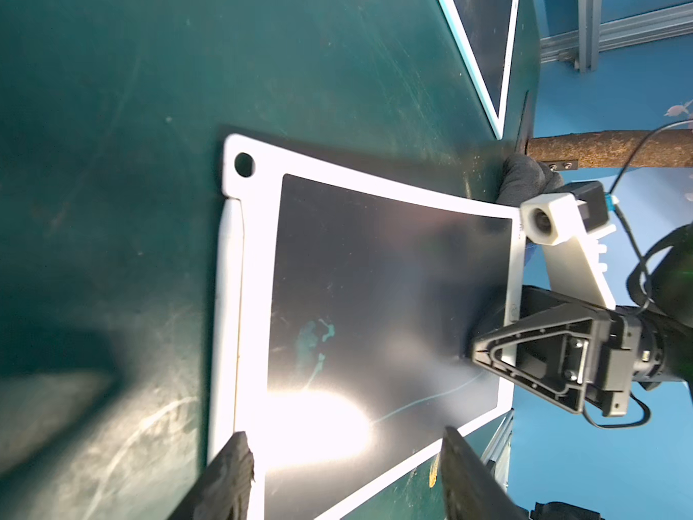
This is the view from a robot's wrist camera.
The straight-line distance between the gripper tips and the stylus at (x=229, y=278) is 0.06 m.
The side of the gripper that the faint scribble at (x=419, y=400) is on is the right.
The faint scribble at (x=419, y=400) is at a depth of 0.22 m.
